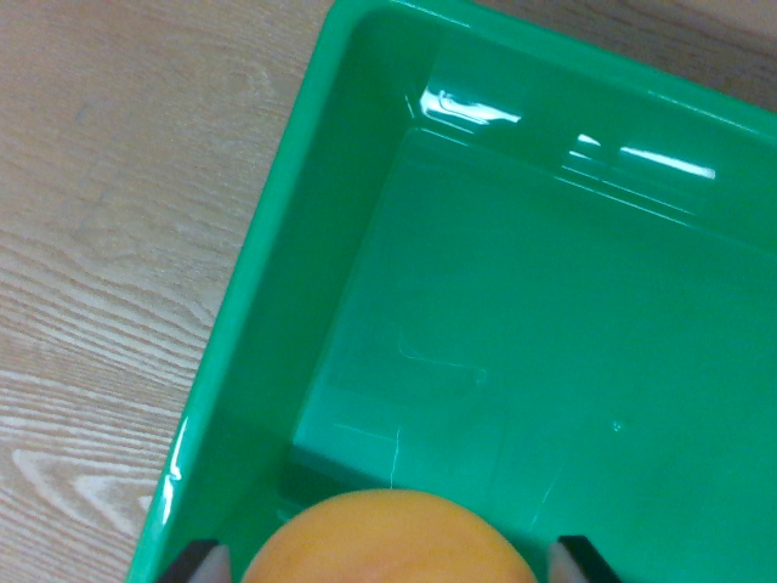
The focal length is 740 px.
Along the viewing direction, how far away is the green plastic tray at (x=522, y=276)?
That's 41 centimeters.

